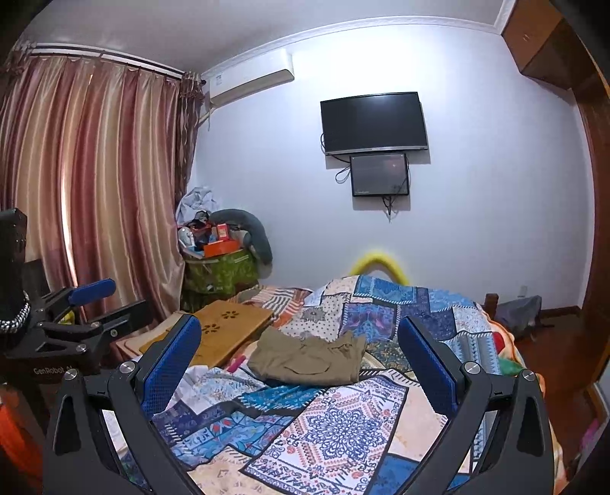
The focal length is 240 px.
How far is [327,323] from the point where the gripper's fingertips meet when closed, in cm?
70.2

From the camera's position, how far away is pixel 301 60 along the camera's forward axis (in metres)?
1.481

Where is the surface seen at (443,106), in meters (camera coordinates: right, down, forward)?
(1.012, -1.024, 1.179)

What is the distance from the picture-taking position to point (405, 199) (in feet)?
4.791

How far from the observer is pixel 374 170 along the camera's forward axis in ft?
4.706

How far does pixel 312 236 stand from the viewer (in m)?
1.786

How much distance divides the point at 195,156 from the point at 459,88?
2.440 m

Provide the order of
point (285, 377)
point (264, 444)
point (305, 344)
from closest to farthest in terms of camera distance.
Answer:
point (264, 444)
point (285, 377)
point (305, 344)

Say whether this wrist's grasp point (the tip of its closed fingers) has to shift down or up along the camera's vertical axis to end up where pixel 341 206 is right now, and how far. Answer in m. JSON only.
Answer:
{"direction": "up", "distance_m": 0.374}

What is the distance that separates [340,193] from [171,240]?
4.506 feet

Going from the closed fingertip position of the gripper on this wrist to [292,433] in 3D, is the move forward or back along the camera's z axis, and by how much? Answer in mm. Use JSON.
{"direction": "forward", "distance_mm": 165}

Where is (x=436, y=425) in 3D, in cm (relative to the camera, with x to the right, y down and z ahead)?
(25.4, 31.8, 28.9)

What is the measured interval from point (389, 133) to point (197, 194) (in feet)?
5.553

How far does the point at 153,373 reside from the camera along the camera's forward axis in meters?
0.071

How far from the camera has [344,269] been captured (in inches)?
68.54

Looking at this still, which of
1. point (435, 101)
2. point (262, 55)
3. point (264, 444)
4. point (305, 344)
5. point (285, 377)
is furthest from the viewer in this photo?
point (262, 55)

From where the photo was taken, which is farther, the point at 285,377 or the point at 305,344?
the point at 305,344

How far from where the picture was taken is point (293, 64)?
151.4 centimetres

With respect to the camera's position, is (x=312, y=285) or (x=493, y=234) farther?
(x=312, y=285)

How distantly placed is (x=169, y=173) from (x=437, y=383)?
2180mm

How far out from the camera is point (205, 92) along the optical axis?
1896 millimetres

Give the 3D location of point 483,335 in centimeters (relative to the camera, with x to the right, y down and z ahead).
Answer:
(52.3, 23.3, 48.5)

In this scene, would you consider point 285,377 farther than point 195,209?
No

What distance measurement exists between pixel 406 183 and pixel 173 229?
70.63 inches

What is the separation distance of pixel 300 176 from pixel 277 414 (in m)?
1.618

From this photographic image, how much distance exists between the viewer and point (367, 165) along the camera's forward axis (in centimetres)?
144.4

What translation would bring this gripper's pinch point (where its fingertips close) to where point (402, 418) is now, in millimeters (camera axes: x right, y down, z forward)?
(183, 257, 183)
